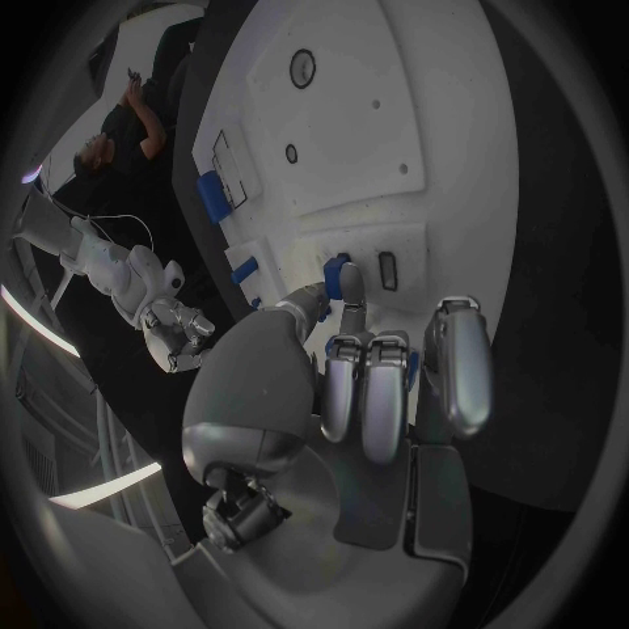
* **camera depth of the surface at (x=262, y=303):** 29cm
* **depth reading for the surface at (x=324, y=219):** 13cm
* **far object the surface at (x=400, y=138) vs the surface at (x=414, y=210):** the surface at (x=414, y=210)
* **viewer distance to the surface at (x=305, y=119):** 9cm
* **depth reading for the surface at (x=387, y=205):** 9cm
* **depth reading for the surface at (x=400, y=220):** 9cm
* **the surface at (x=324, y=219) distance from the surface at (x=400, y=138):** 8cm
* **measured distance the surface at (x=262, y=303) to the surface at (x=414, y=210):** 25cm
